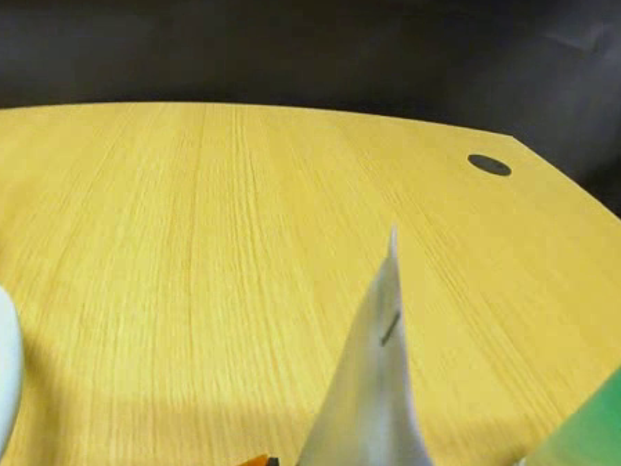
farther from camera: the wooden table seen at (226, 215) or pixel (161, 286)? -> The wooden table seen at (226, 215) lies farther out.
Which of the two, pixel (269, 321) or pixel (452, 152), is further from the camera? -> Pixel (452, 152).
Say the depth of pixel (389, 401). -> About 8.7cm from the camera.
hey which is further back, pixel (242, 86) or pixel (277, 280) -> I think pixel (242, 86).
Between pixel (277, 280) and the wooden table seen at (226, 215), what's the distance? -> That's roughly 7.9cm.
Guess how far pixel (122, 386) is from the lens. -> Approximately 17.3cm.
